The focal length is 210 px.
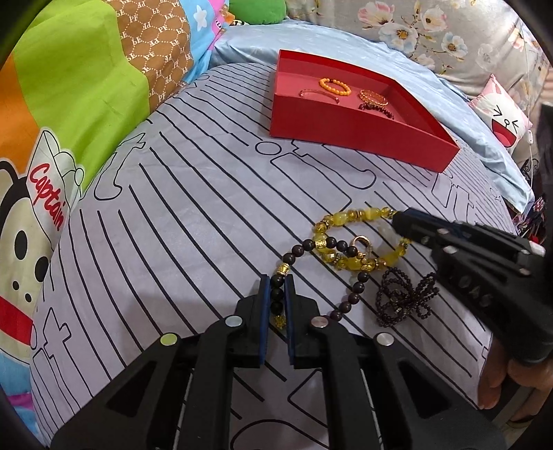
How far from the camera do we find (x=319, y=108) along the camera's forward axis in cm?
17.1

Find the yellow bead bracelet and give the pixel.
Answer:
[340,220]

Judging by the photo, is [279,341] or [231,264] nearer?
[279,341]

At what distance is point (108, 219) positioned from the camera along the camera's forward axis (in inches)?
5.27

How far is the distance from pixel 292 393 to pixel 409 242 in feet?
0.46

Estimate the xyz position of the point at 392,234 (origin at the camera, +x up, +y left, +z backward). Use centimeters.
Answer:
(-0.8, -9.9, -16.2)

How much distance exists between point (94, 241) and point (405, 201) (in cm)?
28.3

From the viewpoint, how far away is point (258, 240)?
0.14m

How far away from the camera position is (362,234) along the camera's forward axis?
0.16 meters

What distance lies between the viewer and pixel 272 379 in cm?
9.9

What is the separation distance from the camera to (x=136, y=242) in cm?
12.9

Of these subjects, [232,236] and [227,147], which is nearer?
[232,236]

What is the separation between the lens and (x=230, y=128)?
0.676 feet

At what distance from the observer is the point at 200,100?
236 mm

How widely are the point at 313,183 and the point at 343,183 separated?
0.03 metres

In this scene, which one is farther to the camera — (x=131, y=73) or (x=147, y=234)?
(x=131, y=73)

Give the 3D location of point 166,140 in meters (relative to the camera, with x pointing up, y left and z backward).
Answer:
(0.088, 0.114, -0.187)

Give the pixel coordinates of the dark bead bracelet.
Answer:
[358,286]

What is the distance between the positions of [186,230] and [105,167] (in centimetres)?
13.2
